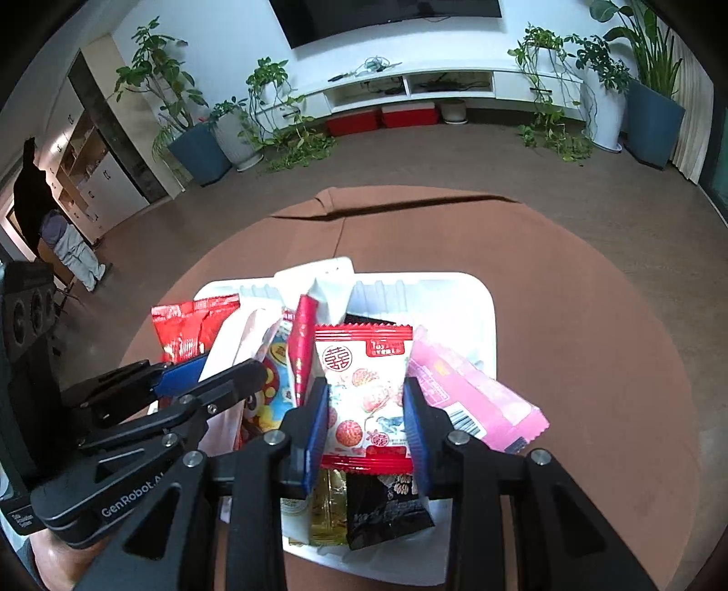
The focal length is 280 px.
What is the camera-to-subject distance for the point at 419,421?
0.086m

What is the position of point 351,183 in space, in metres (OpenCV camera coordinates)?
(-0.062, -0.605, 1.195)

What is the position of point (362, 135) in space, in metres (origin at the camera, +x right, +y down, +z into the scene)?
(-0.015, -1.127, 1.496)

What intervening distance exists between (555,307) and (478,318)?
69mm

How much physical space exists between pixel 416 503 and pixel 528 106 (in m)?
2.025

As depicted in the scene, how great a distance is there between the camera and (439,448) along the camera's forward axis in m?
0.074

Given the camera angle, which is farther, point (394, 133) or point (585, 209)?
point (394, 133)

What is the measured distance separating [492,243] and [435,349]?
132 millimetres

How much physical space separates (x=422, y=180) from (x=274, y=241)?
0.975m

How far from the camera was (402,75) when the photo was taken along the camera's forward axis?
1.097m

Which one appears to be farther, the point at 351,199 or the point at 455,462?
the point at 351,199

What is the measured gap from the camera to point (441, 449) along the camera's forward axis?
0.241 ft

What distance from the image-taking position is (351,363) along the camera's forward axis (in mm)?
111

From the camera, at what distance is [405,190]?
0.283 metres

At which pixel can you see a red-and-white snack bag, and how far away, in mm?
[364, 391], 109 mm

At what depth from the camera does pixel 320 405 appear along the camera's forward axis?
3.75 inches

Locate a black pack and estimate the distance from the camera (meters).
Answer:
[386, 504], 0.115 meters

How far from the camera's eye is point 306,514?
102 millimetres

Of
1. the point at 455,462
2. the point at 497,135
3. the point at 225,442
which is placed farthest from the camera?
the point at 497,135

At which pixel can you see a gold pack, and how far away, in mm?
[327, 509], 113 mm

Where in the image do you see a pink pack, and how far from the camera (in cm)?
[473, 400], 11.1 cm
